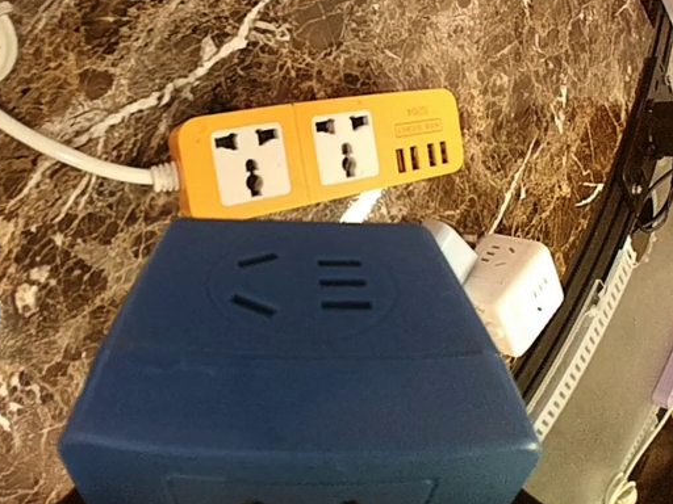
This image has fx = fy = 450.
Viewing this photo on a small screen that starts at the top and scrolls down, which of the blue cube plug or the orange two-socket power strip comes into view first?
the orange two-socket power strip

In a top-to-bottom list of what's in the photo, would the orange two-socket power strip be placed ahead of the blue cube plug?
yes

